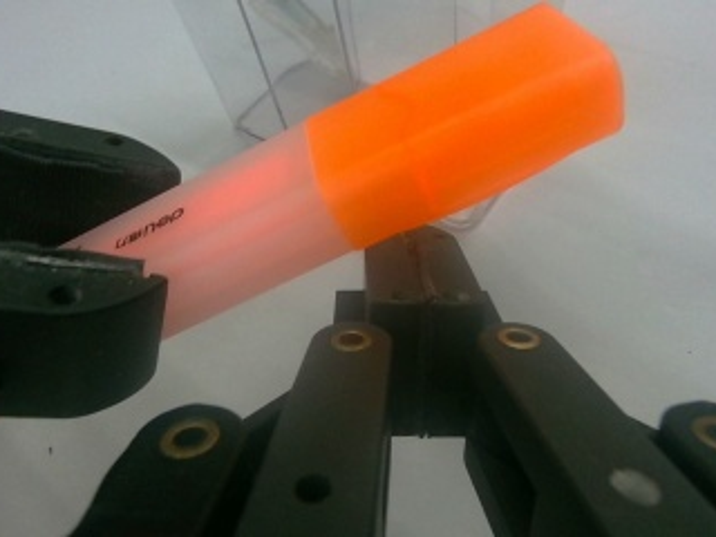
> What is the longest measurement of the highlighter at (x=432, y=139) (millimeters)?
58 mm or so.
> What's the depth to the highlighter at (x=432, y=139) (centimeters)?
Looks like 5 cm.
